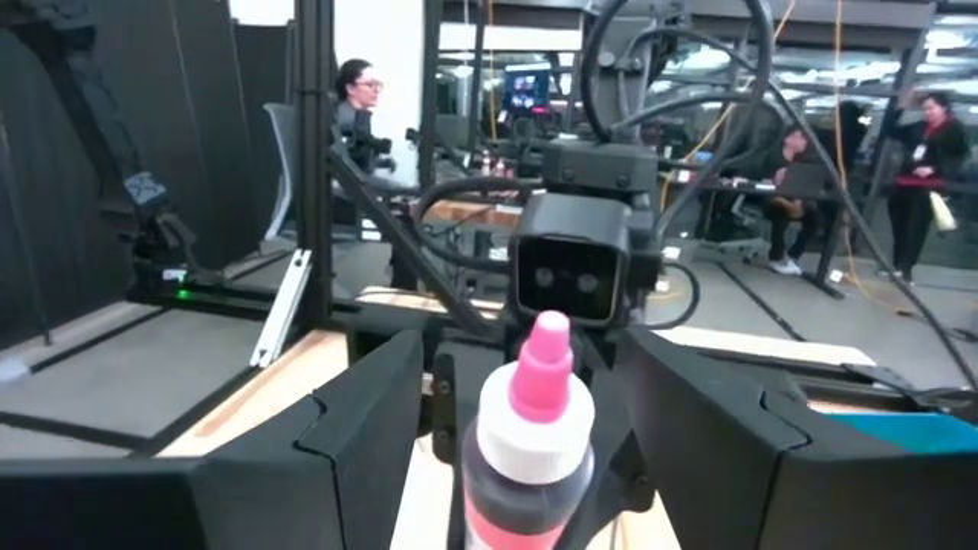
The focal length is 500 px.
Q1. The bottle @ 527,456 — depth?
A) 10.8 centimeters B) 5.2 centimeters C) 22.1 centimeters
A1. A

Q2. Q: how far are the fingertips from the pink nozzle?
A2. 0.5 centimeters.

Q3. In the wrist camera, up or down from the end effector centerline, how far is the bottle @ 527,456?
A3. Down 2.0 centimeters.

